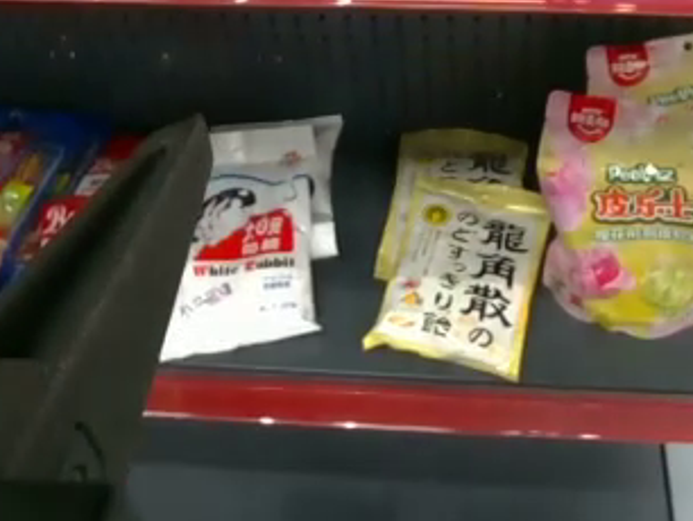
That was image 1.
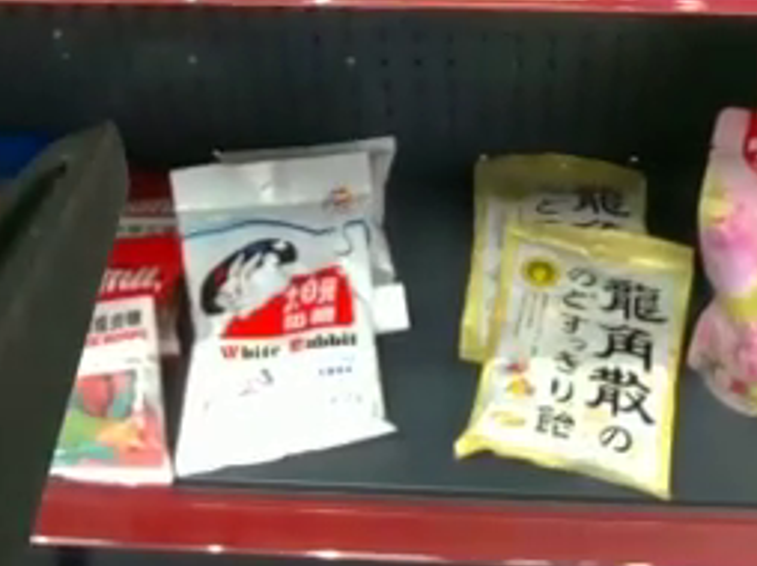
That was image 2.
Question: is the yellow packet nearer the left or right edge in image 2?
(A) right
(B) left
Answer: A

